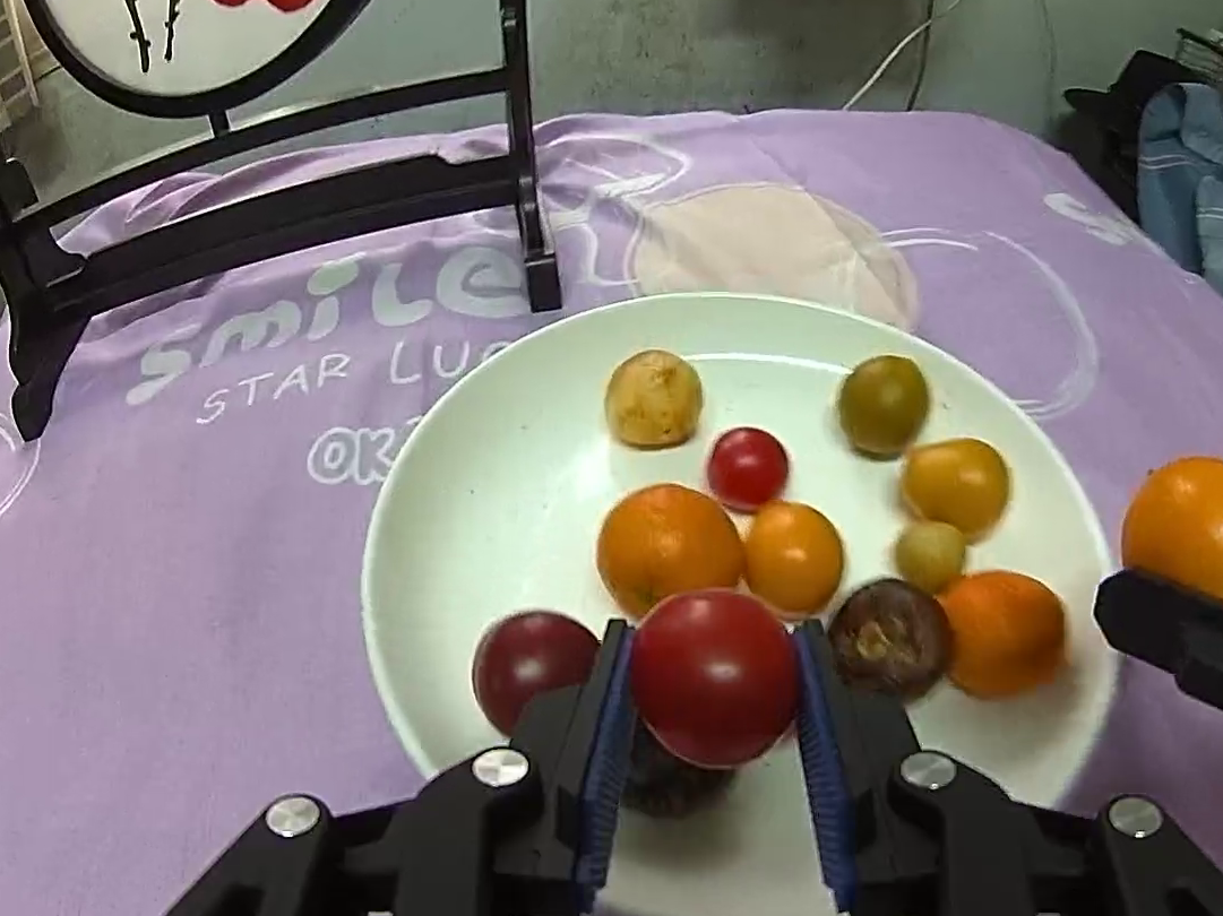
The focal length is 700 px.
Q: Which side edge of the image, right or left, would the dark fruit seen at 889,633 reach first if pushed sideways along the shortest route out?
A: right
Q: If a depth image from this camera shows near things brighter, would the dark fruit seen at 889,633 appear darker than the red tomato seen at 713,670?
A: yes
